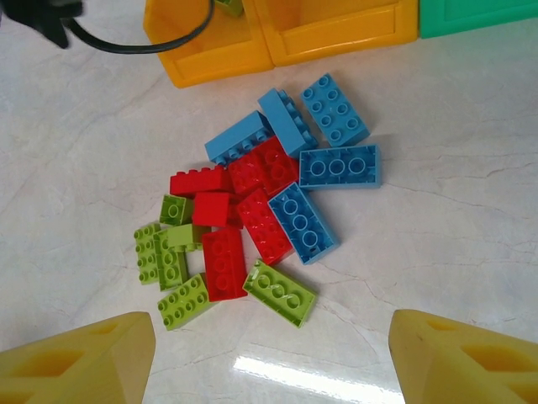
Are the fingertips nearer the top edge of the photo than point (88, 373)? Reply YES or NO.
YES.
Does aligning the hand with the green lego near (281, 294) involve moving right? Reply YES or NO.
YES.
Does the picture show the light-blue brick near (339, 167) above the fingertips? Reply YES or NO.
YES.
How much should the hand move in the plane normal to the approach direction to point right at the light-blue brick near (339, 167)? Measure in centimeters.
It's 5.9 centimeters to the right and 2.2 centimeters down in the gripper's frame.
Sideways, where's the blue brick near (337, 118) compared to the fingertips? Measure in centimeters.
Just about 5.8 centimeters to the right.
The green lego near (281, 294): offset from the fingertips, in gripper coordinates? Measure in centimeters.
In the end effector's own frame, reaching the green lego near (281, 294) takes a move of 1.2 centimeters to the right, 12.7 centimeters down and 15.7 centimeters forward.
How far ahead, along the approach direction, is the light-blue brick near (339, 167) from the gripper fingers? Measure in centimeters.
Still 19.2 centimeters.
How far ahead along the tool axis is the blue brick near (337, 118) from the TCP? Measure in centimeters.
It's 21.1 centimeters.
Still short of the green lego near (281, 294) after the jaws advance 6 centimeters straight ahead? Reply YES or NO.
YES.
